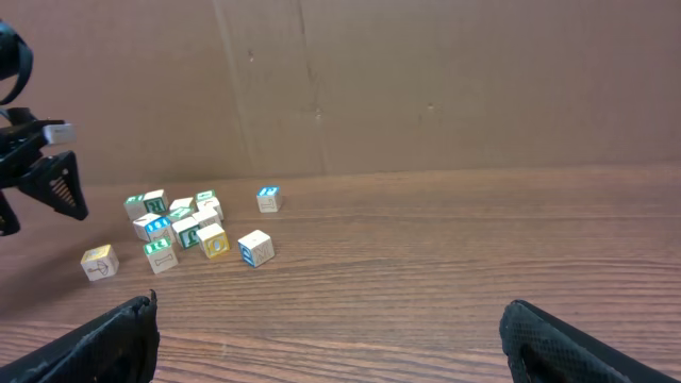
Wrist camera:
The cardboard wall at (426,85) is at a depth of 0.556 m.
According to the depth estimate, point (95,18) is 0.617 m from the camera.
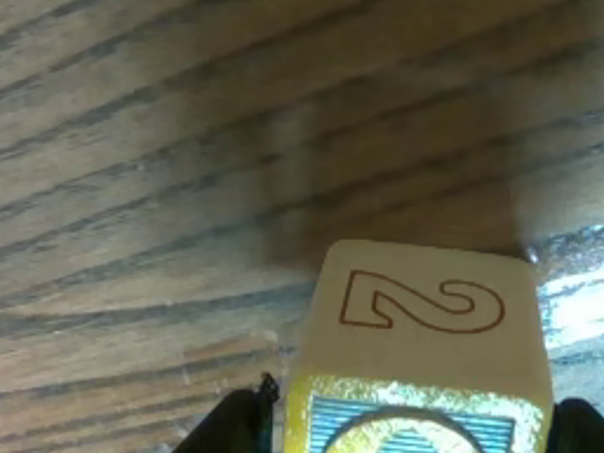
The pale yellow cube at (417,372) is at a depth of 0.089 m.
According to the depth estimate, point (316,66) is 0.101 m from the camera.
